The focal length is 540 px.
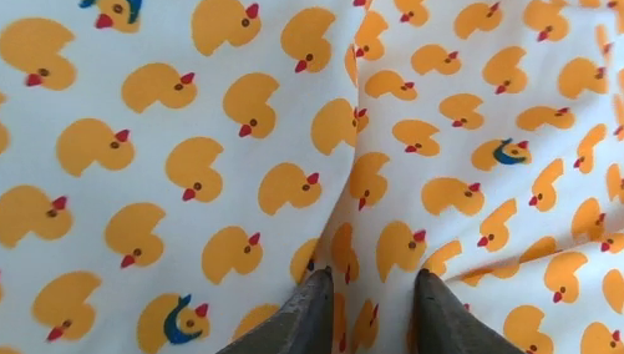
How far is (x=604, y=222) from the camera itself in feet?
0.554

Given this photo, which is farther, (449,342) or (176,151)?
(176,151)

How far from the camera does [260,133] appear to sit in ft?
0.462

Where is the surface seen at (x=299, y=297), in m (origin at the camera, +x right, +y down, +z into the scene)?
(-0.003, 0.027, 0.118)

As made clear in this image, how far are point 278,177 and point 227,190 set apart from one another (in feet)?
0.043

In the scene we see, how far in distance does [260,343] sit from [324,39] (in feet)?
0.263

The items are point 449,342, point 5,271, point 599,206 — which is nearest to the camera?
point 449,342

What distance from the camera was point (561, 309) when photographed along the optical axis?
0.150 meters

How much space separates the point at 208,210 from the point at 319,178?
0.029 m

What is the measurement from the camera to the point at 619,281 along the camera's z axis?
161 mm

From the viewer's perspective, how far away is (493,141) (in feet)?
0.504

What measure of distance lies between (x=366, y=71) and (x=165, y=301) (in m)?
0.086

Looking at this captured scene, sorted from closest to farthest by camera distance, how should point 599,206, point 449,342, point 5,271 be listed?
point 449,342, point 5,271, point 599,206

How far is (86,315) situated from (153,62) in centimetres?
6.1

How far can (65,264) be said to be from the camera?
132 millimetres

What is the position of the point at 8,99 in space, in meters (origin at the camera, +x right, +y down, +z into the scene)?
(-0.064, -0.016, 0.124)

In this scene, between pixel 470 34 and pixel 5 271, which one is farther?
pixel 470 34

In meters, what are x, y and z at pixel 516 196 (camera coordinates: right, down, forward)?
(0.058, 0.005, 0.148)

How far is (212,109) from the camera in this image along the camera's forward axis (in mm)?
138

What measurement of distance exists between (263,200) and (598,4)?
0.145 metres

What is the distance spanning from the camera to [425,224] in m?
0.136

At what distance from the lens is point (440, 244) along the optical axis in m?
0.137

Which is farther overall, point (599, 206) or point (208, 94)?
point (599, 206)
